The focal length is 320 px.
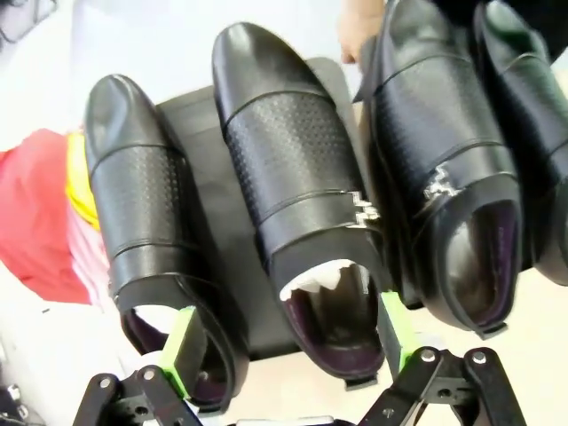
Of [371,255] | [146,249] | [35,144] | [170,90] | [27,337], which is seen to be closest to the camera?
[371,255]

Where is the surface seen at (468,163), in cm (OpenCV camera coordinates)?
(11.2, -3.4, 17.4)

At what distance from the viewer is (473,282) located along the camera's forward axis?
23.3 centimetres

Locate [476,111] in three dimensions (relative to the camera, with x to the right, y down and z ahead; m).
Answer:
(0.130, -0.073, 0.185)

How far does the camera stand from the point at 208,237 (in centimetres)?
25.9

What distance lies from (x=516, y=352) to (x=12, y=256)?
95.7 cm

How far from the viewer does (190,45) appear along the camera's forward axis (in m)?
1.297

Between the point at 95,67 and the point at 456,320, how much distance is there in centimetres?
183.4

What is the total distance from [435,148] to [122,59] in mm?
1649

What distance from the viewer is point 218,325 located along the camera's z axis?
210mm

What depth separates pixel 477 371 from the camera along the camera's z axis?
78 mm

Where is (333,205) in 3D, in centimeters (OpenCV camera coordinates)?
(2.5, -0.7, 17.1)

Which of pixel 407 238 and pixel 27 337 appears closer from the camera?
pixel 407 238

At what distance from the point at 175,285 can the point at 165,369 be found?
0.317 feet

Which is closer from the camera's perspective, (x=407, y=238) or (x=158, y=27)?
(x=407, y=238)

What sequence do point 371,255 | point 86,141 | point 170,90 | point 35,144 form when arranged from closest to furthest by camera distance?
point 371,255
point 86,141
point 35,144
point 170,90

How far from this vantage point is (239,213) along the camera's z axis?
26.3cm

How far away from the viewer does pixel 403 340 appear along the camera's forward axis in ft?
0.330

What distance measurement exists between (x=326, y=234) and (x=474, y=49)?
213 mm

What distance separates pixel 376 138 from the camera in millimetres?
241

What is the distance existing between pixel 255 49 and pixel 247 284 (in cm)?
19.2

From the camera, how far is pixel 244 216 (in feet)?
0.866

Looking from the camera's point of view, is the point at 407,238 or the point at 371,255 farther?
the point at 407,238
